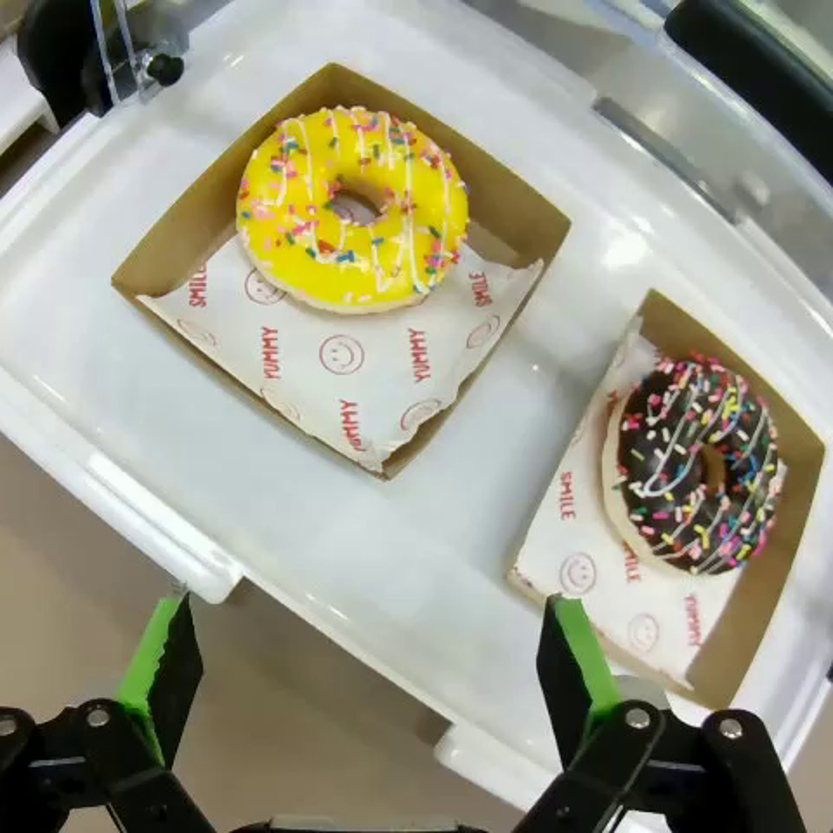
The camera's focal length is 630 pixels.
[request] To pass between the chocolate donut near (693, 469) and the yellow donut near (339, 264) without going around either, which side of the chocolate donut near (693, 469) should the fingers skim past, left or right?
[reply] left
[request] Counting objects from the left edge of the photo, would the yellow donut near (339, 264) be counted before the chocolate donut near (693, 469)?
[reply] yes
